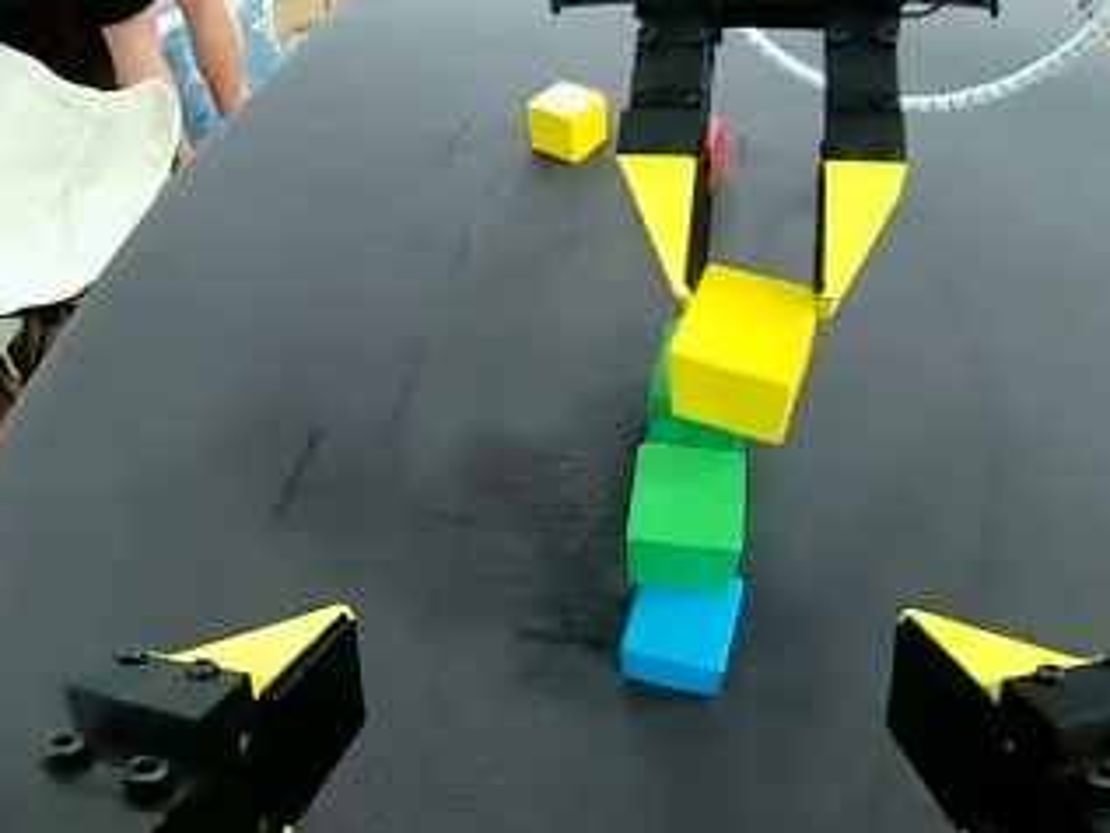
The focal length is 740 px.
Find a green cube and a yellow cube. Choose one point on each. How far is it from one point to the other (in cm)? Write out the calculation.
Green cube: pixel (684, 512), depth ~ 19.4 cm
Yellow cube: pixel (740, 355), depth ~ 17.5 cm
Offset across the image ~ 4.4 cm
Depth offset = 19.4 - 17.5 = 1.9 cm
Distance = sqrt(offset across the image**2 + depth offset**2) = sqrt(4.4**2 + 1.9**2) = 4.8 cm
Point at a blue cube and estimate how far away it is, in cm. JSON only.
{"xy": [677, 642], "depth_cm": 19.7}
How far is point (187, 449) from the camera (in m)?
0.273
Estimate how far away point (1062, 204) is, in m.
0.373
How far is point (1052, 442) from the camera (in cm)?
27.0
